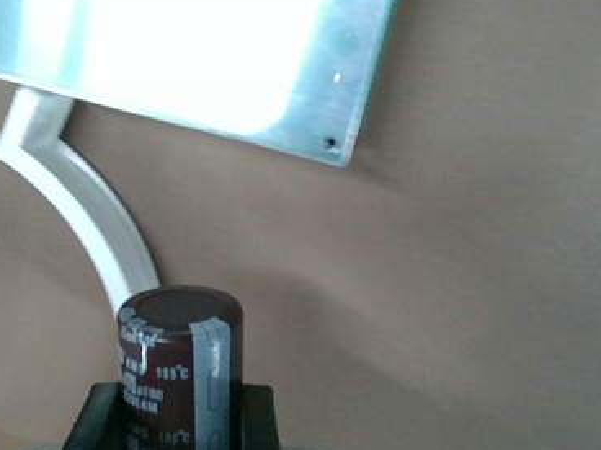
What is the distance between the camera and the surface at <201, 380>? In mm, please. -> 142 millimeters
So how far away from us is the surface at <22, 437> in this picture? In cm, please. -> 24.3 centimeters
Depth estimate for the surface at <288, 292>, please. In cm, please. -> 21.6 centimeters
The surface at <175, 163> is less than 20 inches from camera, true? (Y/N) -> Y
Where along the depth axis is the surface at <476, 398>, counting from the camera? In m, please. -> 0.217 meters
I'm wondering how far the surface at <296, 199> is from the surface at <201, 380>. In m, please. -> 0.082 meters
